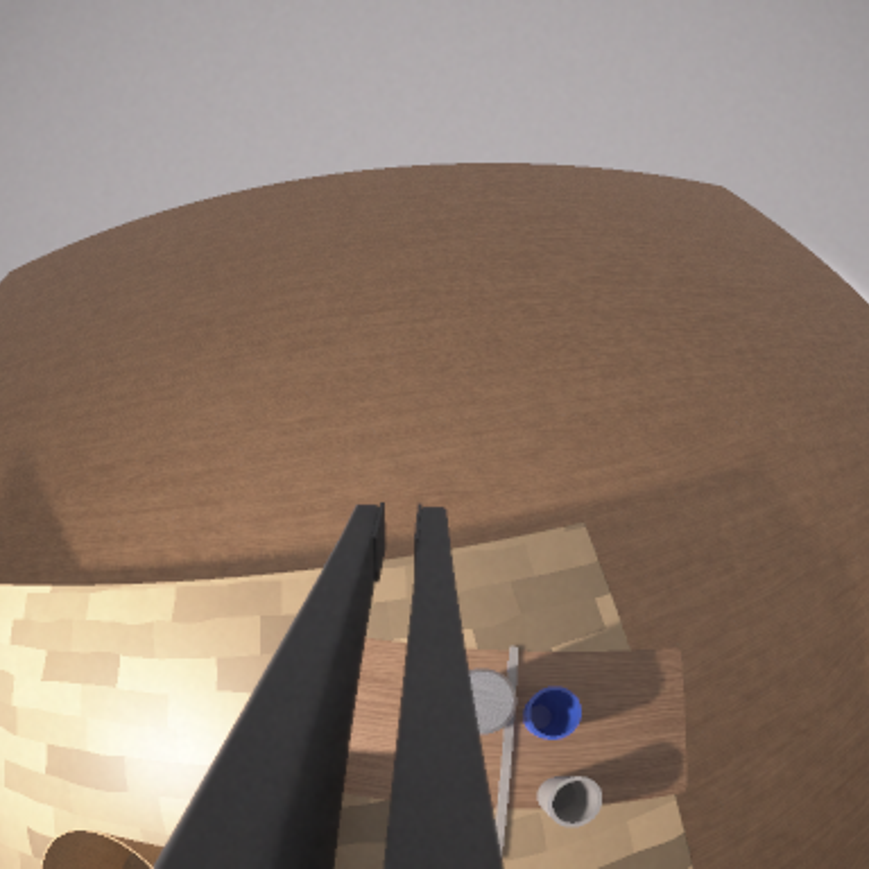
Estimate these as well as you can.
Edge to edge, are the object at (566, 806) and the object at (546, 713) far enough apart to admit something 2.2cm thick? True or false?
True

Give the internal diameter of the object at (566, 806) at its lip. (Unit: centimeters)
4.8

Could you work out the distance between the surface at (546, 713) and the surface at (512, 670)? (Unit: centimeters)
6.9

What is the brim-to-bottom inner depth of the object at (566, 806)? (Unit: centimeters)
7.2

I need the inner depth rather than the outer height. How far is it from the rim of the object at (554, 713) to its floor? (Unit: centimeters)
7.7

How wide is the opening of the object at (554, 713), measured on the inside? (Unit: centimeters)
5.1

